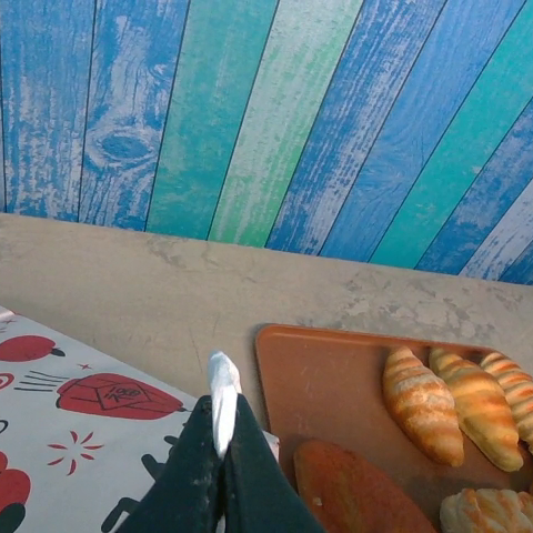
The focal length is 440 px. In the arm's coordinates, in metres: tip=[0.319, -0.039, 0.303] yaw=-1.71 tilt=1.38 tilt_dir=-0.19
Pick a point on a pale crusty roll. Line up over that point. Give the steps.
Pale crusty roll: at (420, 404)
Spot straight below the gripper: below the image
Offset right in the image ≈ 0.279 m
Offset up in the image ≈ 0.212 m
Image right, in the arm's axes = (cos(yaw), sin(yaw)) = (cos(-1.71), sin(-1.71)) = (-0.139, -0.990)
Image up, in the arm's axes = (-sin(yaw), cos(yaw)) = (0.990, -0.139)
Move = offset right × image right + offset up × image up = 0.279 × (-0.139, -0.990) + 0.212 × (0.990, -0.139) = (0.171, -0.306) m
Goal = tip + move = (0.319, -0.039) + (0.171, -0.306) = (0.490, -0.345) m
Length of the move = √(0.171² + (-0.306)²) = 0.351 m
Already lined up (within 0.02 m)? 0.351 ≥ 0.02, so no
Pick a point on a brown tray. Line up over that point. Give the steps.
Brown tray: at (321, 374)
Spot straight below the gripper: below the image
Offset right in the image ≈ 0.192 m
Offset up in the image ≈ 0.260 m
Image right, in the arm's axes = (cos(yaw), sin(yaw)) = (cos(-1.71), sin(-1.71)) = (-0.139, -0.990)
Image up, in the arm's axes = (-sin(yaw), cos(yaw)) = (0.990, -0.139)
Move = offset right × image right + offset up × image up = 0.192 × (-0.139, -0.990) + 0.260 × (0.990, -0.139) = (0.231, -0.226) m
Goal = tip + move = (0.319, -0.039) + (0.231, -0.226) = (0.550, -0.265) m
Length of the move = √(0.231² + (-0.226)²) = 0.323 m
Already lined up (within 0.02 m)? 0.323 ≥ 0.02, so no
